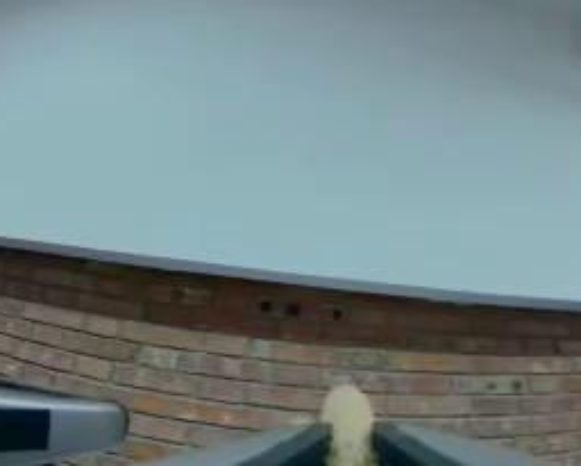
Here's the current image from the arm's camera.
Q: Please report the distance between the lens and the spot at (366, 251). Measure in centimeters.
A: 83.5cm
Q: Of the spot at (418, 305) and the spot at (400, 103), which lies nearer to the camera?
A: The spot at (418, 305)
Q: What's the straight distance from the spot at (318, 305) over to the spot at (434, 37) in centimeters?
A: 121.4cm
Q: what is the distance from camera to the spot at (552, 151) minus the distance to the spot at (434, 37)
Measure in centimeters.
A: -27.1cm
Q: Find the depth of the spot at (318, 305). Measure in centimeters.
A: 91.6cm
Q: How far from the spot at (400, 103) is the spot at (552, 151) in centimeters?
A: 59.0cm
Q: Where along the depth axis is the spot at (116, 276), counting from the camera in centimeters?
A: 96.7cm
